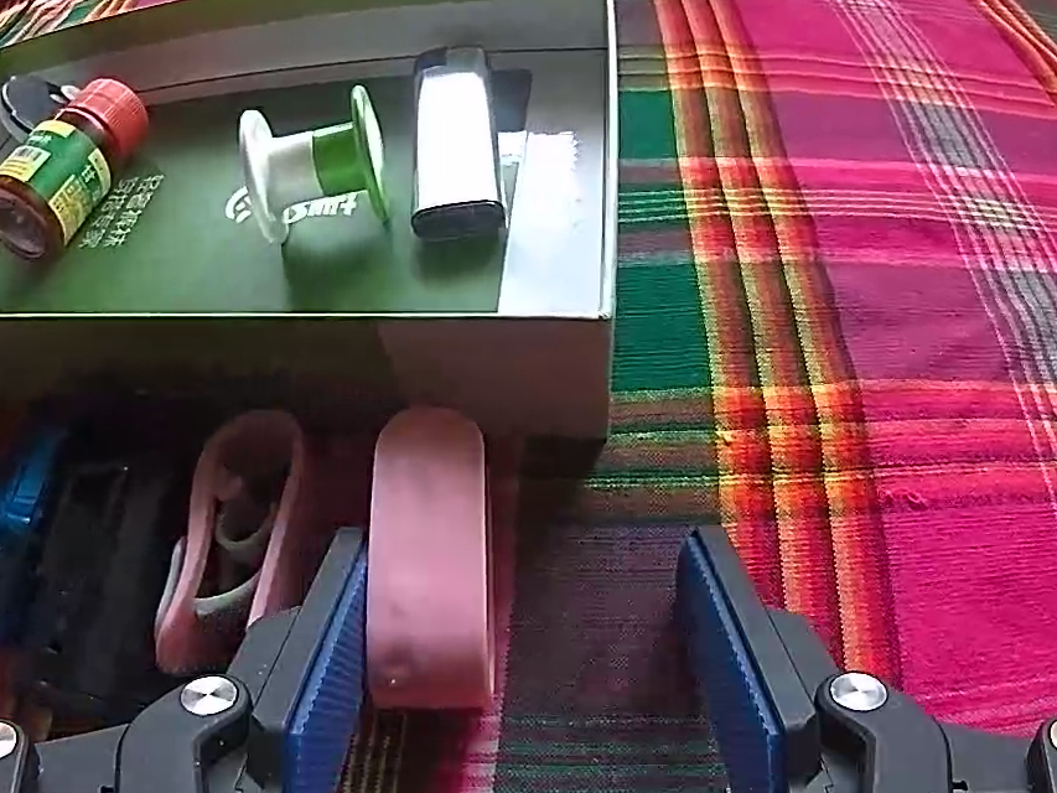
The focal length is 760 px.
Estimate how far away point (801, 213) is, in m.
0.179
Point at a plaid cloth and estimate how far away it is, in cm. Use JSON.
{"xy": [964, 331], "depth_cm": 15.3}
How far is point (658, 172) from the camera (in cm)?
19.4
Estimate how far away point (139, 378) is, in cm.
13.9
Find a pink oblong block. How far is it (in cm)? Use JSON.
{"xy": [431, 554], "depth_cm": 11.1}
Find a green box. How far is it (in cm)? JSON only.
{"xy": [233, 368], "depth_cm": 13.4}
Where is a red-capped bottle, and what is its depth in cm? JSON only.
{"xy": [66, 170], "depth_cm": 18.3}
